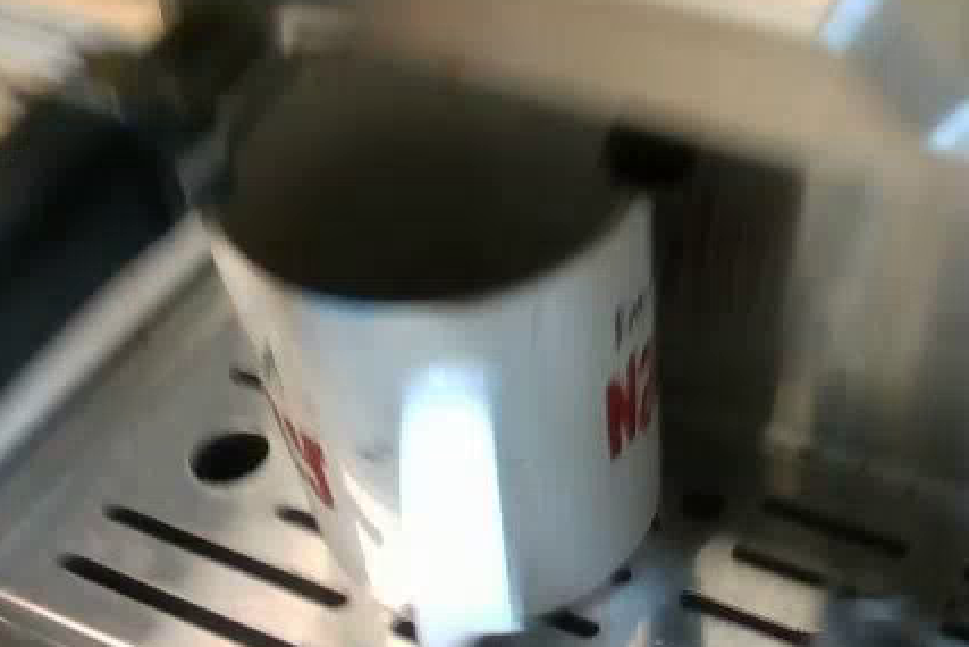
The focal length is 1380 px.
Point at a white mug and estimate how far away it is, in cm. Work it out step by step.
Position in the image: (432, 255)
Endpoints: (275, 410), (649, 264)
Size in the image = sqrt((649 - 275)**2 + (410 - 264)**2) = 401 px
Actual size ~ 7.8 cm
Depth = focal length * actual size / size in the image = 1380 * 7.8 / 401 = 26.8 cm
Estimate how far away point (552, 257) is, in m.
0.242
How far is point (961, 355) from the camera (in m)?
0.300
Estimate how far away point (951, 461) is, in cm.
32.7
